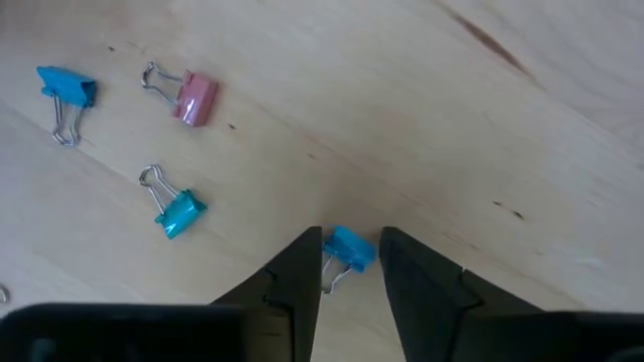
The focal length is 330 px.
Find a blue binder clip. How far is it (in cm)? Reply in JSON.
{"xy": [70, 86], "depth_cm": 9.2}
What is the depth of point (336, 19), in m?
0.084
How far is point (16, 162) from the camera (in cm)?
10.1
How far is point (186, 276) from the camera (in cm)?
10.5
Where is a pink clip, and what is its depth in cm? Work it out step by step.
Pixel: (197, 92)
Endpoints: (188, 123), (203, 75)
Size in the image = √((203 - 188)² + (123 - 75)²) = 50 px
Real size ≈ 1.4 cm
Depth = focal length × real size / size in the image = 330 × 1.4 / 50 = 9.2 cm
